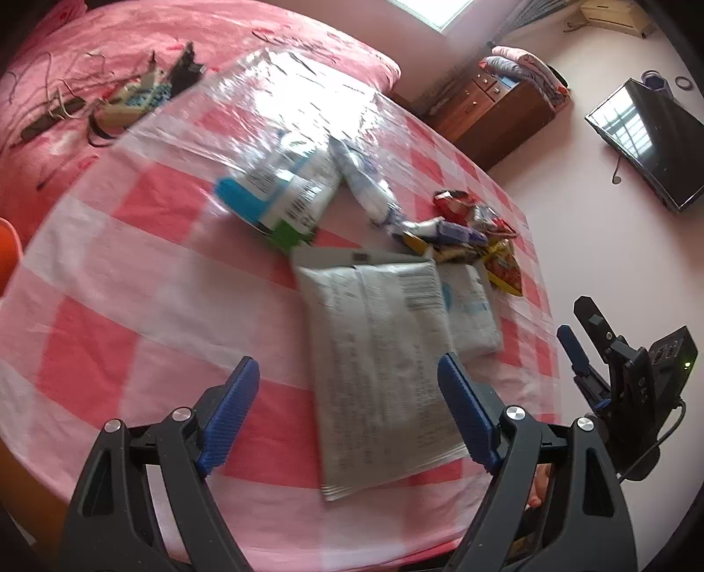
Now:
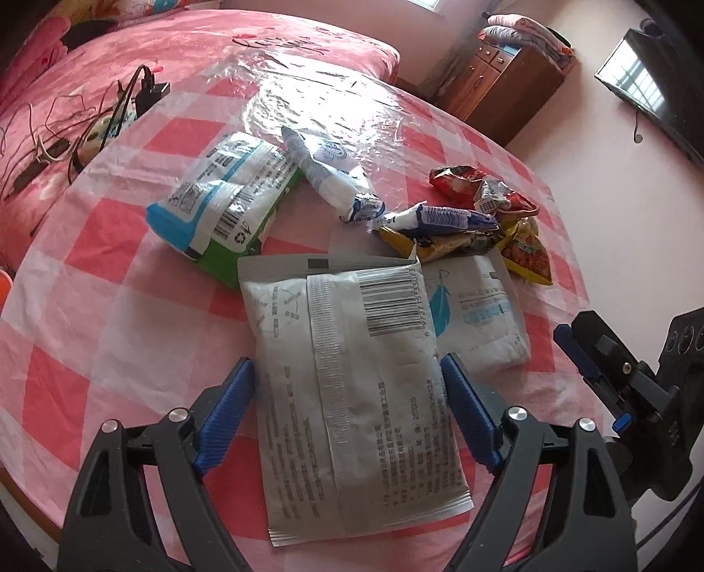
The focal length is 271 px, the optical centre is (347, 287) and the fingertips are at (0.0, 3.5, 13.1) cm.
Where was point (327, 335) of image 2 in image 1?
[379, 310]
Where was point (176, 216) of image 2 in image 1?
[252, 194]
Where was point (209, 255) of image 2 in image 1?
[277, 232]
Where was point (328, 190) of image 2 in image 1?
[368, 197]
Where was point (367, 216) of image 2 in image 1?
[390, 221]
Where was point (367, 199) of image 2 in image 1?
[396, 209]
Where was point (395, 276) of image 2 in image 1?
[420, 269]
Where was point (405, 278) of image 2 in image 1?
[426, 272]
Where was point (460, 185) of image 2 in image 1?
[456, 207]
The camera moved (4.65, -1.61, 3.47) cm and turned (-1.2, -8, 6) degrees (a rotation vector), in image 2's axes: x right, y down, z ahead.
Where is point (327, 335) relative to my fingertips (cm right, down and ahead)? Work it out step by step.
Match in image 1: (379, 310)
Lens distortion: small
With the camera's turn undone = (379, 310) rotated by (1.2, 8, -6) degrees = (420, 299)
Shift in x = 420 - 327 = 93 px
Pixels from centre = 420 - 347 = 73 px
Depth = (focal length · move right - pixels from centre · move ahead) / shift = (271 · 4.65 - 73 · 3.47) / 93 = (1260.15 - 253.31) / 93 = 1006.84 / 93 = 10.8 cm
Right of the camera = (x - centre x) · depth / focal length = (327 - 347) · 10.8 / 271 = -0.8 cm
Down from the camera = (y - centre y) · depth / focal length = (335 - 287) · 10.8 / 271 = 1.9 cm
Offset = (right, down, depth) - fingertips = (-0.8, 1.9, 10.8) - (0.0, 3.5, 13.1) = (-0.8, -1.6, -2.3) cm
Between the fingers? no
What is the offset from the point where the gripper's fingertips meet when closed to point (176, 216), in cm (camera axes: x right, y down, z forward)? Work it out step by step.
Match in image 1: (252, 194)
Lens distortion: too large to triangulate
Depth by eye ≈ 11.5 cm
Right of the camera ≈ -8.8 cm
Down from the camera ≈ -3.7 cm
Offset = (right, down, depth) - fingertips = (-8.8, -3.7, 11.5) - (0.0, 3.5, 13.1) = (-8.8, -7.2, -1.6) cm
Between the fingers? no
